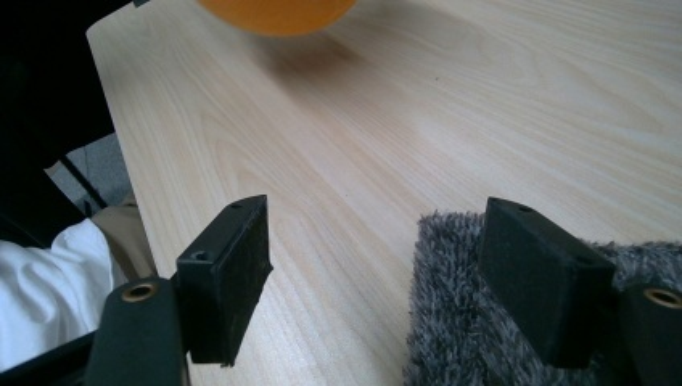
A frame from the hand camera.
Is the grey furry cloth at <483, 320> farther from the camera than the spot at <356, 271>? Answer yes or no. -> no
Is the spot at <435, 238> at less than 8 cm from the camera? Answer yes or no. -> no
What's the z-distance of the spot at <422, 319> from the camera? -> about 12.6 cm
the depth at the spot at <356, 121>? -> about 21.8 cm
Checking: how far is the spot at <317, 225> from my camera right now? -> about 18.1 cm
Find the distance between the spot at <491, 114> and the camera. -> about 19.1 cm
